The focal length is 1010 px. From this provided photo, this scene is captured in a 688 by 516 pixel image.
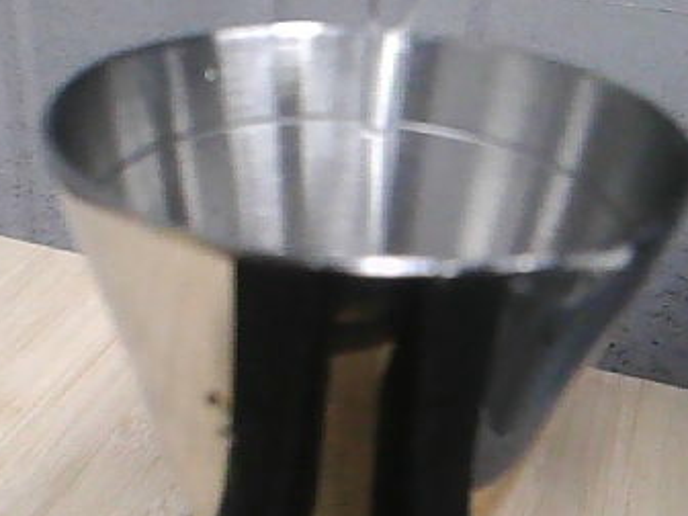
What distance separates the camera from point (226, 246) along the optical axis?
0.07m

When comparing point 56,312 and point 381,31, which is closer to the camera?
point 381,31

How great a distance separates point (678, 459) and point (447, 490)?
0.19 metres

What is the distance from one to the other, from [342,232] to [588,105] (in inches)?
1.38

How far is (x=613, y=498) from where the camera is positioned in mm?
234

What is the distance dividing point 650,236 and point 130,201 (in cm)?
5.1

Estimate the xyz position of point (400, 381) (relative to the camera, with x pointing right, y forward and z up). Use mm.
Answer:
(4, 69, -9)

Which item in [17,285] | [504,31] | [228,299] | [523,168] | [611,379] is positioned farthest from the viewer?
[504,31]

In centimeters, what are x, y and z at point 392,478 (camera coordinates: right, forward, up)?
(0.4, 7.5, -1.6)

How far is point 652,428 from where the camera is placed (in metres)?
0.26

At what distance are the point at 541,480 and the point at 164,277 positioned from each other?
184 millimetres

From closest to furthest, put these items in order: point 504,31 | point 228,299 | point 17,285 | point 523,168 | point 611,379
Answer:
point 228,299
point 523,168
point 611,379
point 17,285
point 504,31

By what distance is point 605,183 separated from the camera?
0.11 meters

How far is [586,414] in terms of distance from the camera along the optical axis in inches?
10.23

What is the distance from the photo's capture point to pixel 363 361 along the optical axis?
0.07 metres

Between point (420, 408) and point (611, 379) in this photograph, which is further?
point (611, 379)

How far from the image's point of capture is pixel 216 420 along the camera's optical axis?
7.6 centimetres

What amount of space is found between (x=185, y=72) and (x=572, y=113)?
4.4cm

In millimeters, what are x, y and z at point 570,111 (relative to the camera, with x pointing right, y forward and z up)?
(26, 118, 17)

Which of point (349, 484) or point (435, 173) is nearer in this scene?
point (349, 484)

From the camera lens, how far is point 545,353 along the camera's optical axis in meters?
0.07

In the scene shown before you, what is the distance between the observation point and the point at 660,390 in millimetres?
271
